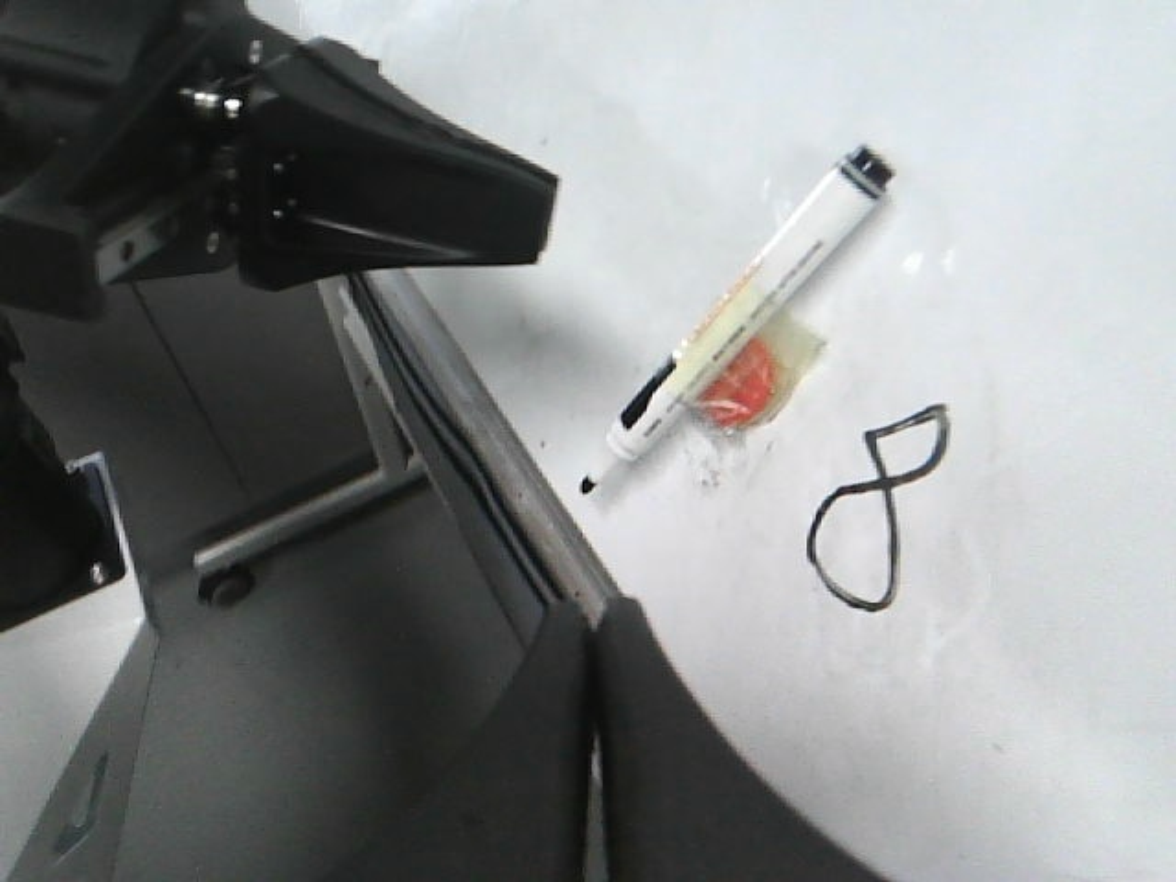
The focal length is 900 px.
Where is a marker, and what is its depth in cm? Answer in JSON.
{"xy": [848, 193], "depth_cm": 24.7}
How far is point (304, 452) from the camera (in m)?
1.304
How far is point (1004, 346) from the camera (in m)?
0.233
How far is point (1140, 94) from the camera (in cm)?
21.4
